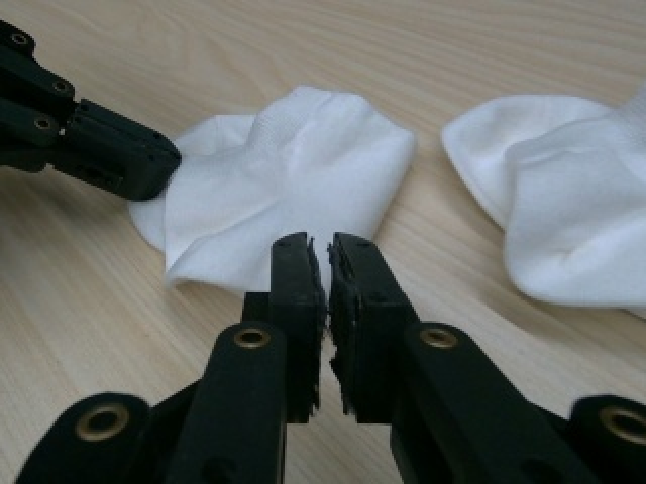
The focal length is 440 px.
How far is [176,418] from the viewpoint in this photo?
0.200 feet

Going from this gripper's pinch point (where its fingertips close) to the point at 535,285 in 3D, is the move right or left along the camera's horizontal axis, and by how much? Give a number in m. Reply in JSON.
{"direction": "right", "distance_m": 0.062}

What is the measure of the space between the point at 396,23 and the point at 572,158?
13.1cm

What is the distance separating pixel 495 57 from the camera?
0.21 meters

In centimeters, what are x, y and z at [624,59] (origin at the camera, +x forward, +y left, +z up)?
(20.0, -12.9, 7.8)

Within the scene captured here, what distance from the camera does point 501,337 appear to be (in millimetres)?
137

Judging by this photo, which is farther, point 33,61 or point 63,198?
point 63,198

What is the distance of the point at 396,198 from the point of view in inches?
6.59

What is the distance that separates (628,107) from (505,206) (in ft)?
0.16

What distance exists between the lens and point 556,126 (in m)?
0.17

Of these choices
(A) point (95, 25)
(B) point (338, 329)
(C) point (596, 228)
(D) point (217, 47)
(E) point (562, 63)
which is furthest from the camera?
(A) point (95, 25)

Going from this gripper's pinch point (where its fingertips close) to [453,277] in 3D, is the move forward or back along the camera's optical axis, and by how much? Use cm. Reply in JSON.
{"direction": "forward", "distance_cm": 3.6}

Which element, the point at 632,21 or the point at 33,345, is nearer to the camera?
the point at 33,345

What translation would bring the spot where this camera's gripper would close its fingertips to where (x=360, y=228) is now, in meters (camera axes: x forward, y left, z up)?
(0.028, -0.013, 0.011)

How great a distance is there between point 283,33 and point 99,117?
0.397 ft

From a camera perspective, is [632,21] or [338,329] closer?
[338,329]

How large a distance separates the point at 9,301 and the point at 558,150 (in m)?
0.20

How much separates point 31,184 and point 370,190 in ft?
0.50

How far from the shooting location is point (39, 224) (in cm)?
17.3

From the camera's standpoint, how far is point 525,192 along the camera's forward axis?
13.1 centimetres

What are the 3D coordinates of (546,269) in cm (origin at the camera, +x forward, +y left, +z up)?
(13.2, -6.4, -0.8)

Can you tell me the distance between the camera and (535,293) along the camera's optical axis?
0.428ft

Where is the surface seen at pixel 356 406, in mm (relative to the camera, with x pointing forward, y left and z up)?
(77, -6, -29)

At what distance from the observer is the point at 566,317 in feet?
0.46

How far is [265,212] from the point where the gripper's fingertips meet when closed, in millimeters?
42

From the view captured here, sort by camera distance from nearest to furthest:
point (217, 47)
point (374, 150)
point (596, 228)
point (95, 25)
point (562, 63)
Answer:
point (596, 228) → point (374, 150) → point (562, 63) → point (217, 47) → point (95, 25)

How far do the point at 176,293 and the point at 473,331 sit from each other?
9.9 cm
